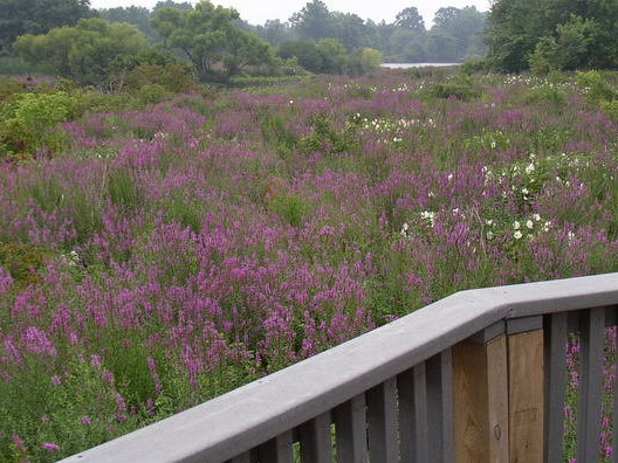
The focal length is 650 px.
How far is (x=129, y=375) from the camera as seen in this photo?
3228mm

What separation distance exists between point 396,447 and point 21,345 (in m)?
2.38

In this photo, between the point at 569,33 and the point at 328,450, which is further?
the point at 569,33

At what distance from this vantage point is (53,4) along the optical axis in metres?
62.5

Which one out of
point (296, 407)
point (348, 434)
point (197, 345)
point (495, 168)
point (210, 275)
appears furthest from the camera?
point (495, 168)

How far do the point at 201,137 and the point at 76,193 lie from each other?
4.45m

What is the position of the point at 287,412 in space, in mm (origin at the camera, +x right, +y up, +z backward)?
(-34, -290, -1066)

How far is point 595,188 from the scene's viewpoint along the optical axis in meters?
6.63

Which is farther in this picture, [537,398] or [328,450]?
[537,398]

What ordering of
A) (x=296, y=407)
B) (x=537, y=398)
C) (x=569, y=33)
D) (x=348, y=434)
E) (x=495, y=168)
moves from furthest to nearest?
(x=569, y=33) → (x=495, y=168) → (x=537, y=398) → (x=348, y=434) → (x=296, y=407)

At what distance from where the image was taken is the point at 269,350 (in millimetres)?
3552

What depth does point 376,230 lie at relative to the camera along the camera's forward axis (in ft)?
17.5

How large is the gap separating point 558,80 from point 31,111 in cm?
1735

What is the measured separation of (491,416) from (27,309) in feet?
9.49

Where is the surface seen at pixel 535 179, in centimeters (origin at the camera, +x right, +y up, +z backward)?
(235, 54, -659)

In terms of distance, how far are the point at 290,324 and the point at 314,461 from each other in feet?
7.80

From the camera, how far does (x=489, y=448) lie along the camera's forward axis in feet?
4.98

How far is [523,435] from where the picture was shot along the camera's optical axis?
1.61m

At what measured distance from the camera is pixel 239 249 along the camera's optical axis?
15.4 ft

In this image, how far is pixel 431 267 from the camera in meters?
4.16

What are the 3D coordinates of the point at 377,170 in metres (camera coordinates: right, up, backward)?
(0.85, 0.76, -7.97)

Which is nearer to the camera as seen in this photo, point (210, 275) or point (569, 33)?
point (210, 275)

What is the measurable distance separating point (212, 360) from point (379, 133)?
778 centimetres
